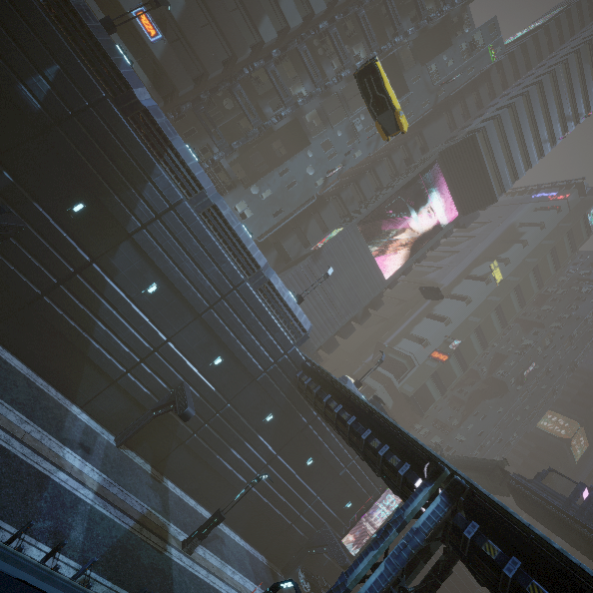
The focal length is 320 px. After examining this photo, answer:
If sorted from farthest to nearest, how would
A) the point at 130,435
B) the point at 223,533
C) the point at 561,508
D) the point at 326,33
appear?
the point at 326,33 > the point at 561,508 > the point at 223,533 > the point at 130,435

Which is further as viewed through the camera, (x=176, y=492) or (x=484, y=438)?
(x=484, y=438)

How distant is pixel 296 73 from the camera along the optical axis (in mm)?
32691

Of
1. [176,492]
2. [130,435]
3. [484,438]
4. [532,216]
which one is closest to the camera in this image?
[130,435]

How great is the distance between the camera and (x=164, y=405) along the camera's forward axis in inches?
754

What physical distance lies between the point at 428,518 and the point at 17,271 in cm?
2143

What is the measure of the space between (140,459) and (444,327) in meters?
52.0

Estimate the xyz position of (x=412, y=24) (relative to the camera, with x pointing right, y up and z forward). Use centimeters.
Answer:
(1357, 3161, 3697)

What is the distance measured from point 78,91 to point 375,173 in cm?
3217

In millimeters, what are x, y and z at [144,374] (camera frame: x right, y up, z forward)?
(-9101, -4714, 19355)

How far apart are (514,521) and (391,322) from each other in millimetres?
56253

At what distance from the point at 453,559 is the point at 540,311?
75.8m

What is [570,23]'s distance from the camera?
50.2 metres

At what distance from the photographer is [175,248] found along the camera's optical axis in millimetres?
18931

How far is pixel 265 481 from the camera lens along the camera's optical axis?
78.5 feet

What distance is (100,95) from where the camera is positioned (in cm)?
1645

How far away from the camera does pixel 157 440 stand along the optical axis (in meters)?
20.5

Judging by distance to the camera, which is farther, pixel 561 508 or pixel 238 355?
pixel 561 508

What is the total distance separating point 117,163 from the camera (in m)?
17.2

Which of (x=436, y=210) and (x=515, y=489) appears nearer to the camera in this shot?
(x=515, y=489)

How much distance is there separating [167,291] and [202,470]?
12622 mm

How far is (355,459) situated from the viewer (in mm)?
27194

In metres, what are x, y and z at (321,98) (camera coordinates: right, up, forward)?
(2.76, 21.09, 34.06)
